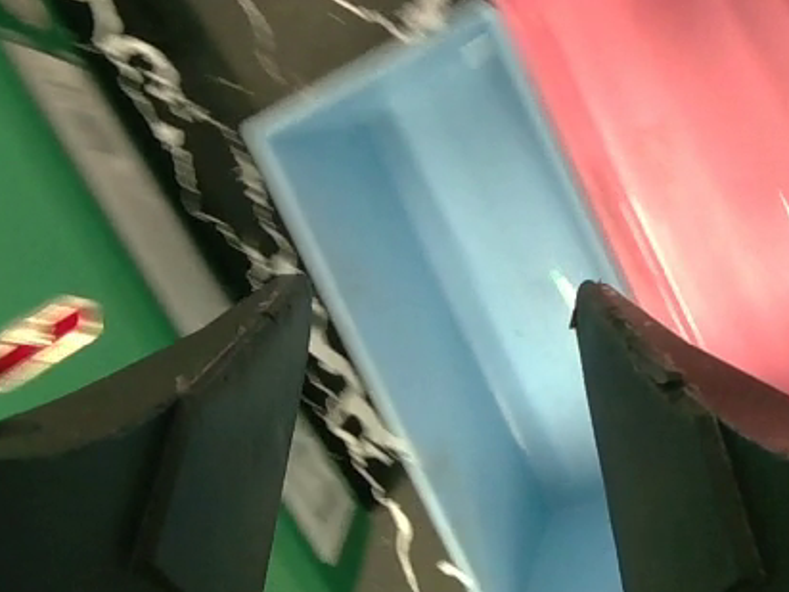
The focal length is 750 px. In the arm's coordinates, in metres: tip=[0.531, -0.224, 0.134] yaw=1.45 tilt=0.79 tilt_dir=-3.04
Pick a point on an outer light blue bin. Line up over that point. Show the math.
Outer light blue bin: pixel (422, 186)
Where the gripper would land: (517, 225)
Offset right in the picture ≈ -0.033 m
Offset up in the picture ≈ 0.013 m
Picture right, in the arm's axes = (cos(yaw), sin(yaw)) = (cos(1.45), sin(1.45)) = (0.121, 0.993)
Picture up, in the arm's axes = (-sin(yaw), cos(yaw)) = (-0.993, 0.121)
Move = offset right · picture right + offset up · picture up = -0.033 · (0.121, 0.993) + 0.013 · (-0.993, 0.121) = (-0.017, -0.031) m
New position = tip + move = (0.531, -0.224) + (-0.017, -0.031) = (0.514, -0.255) m
Distance to move = √((-0.017)² + (-0.031)²) = 0.035 m
Lined up to begin with (within 0.02 m)? 0.035 ≥ 0.02, so no
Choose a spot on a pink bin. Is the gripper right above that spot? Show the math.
Pink bin: pixel (724, 87)
Where the gripper would land: (517, 225)
Offset right in the picture ≈ 0.065 m
Offset up in the picture ≈ 0.047 m
Picture right, in the arm's axes = (cos(yaw), sin(yaw)) = (cos(1.45), sin(1.45)) = (0.121, 0.993)
Picture up, in the arm's axes = (-sin(yaw), cos(yaw)) = (-0.993, 0.121)
Move = offset right · picture right + offset up · picture up = 0.065 · (0.121, 0.993) + 0.047 · (-0.993, 0.121) = (-0.039, 0.070) m
New position = tip + move = (0.531, -0.224) + (-0.039, 0.070) = (0.492, -0.154) m
Distance to move = √((-0.039)² + 0.070²) = 0.080 m
Lined up (within 0.02 m)? 0.080 ≥ 0.02, so no
